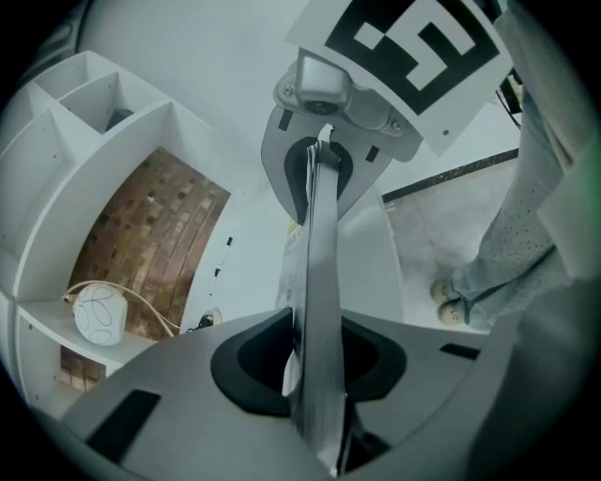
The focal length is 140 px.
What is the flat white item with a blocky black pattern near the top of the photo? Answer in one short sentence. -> It is a printed square marker, like the fiducial tags used for tracking.
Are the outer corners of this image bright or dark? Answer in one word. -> Dark
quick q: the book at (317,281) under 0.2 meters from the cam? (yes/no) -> yes
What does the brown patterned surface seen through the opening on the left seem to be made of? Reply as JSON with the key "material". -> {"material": "brick"}
